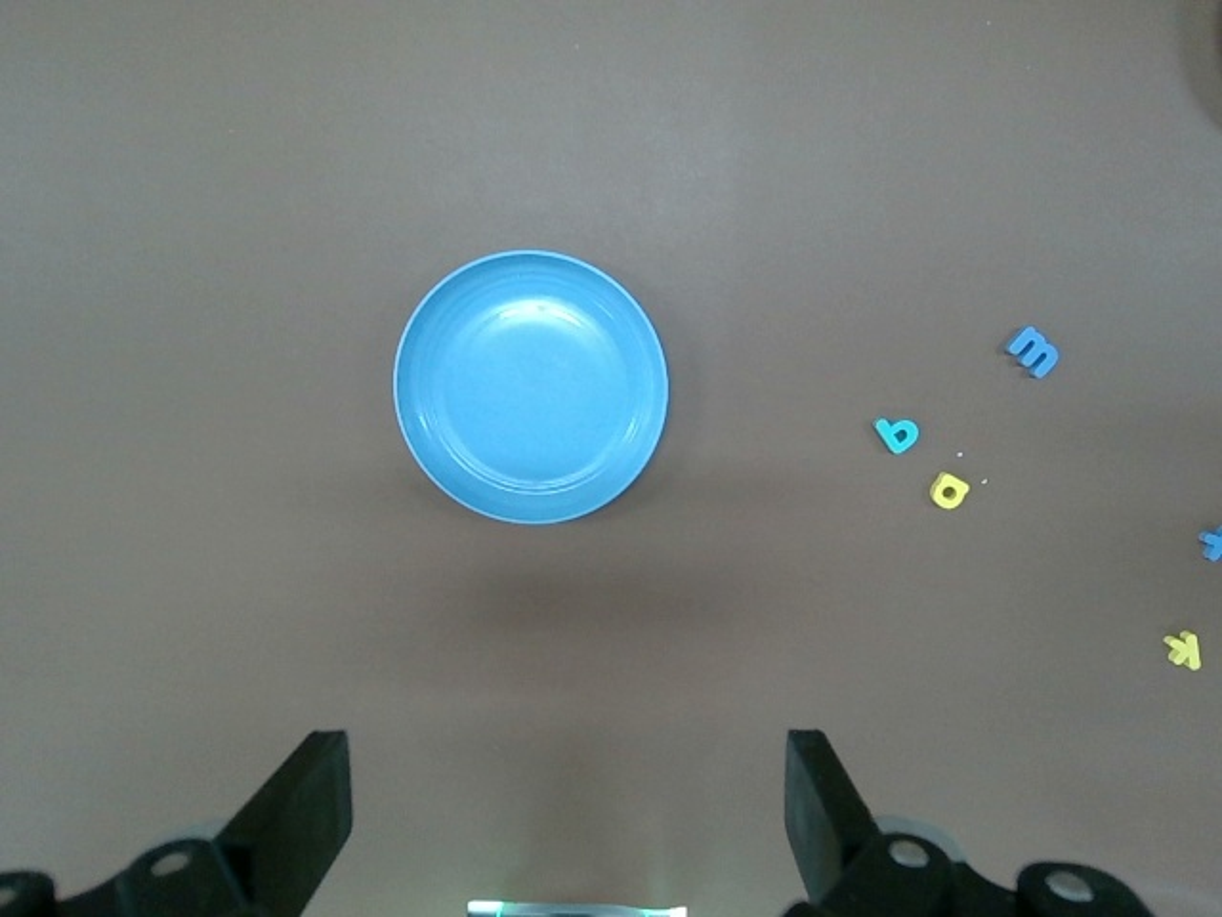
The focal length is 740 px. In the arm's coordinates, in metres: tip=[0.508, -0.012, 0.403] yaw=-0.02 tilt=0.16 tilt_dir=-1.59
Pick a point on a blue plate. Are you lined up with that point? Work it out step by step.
Blue plate: pixel (531, 417)
Going straight down, the gripper lands at: (602, 420)
Offset right in the picture ≈ -0.053 m
Offset up in the picture ≈ 0.003 m
Picture right, in the arm's axes = (cos(yaw), sin(yaw)) = (cos(-0.02), sin(-0.02)) = (1.000, -0.020)
Picture up, in the arm's axes = (-sin(yaw), cos(yaw)) = (0.020, 1.000)
Move = offset right × picture right + offset up × picture up = -0.053 × (1.000, -0.020) + 0.003 × (0.020, 1.000) = (-0.053, 0.004) m
Goal = tip + move = (0.508, -0.012) + (-0.053, 0.004) = (0.455, -0.008) m
Distance to move = √((-0.053)² + 0.004²) = 0.053 m
Lined up (within 0.02 m)? 0.053 ≥ 0.02, so no
